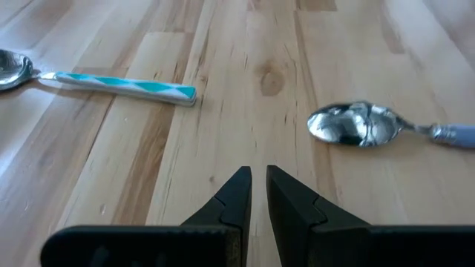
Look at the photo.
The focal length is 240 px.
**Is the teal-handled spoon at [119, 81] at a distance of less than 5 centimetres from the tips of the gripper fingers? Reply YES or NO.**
NO

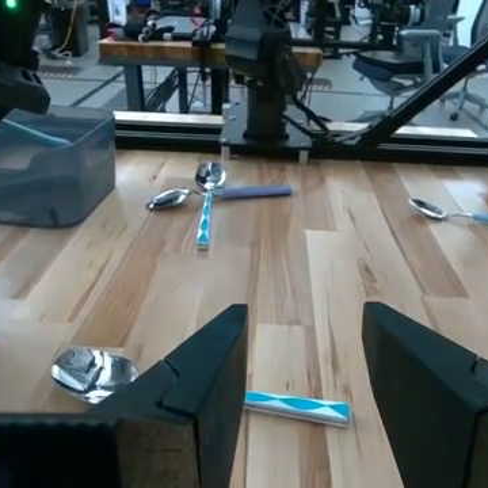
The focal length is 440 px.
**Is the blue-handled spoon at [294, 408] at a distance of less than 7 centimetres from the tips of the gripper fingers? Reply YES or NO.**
NO

